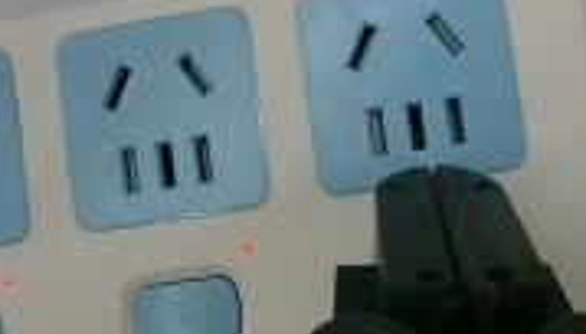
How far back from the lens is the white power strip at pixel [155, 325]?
Maybe 12.2 centimeters.

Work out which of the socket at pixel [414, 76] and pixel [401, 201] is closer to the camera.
The closer one is pixel [401, 201].

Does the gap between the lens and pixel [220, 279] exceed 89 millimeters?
yes

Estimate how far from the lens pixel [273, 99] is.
About 12.0 centimeters from the camera.

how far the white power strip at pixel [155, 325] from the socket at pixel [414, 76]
Best guess: 6.0 centimeters.

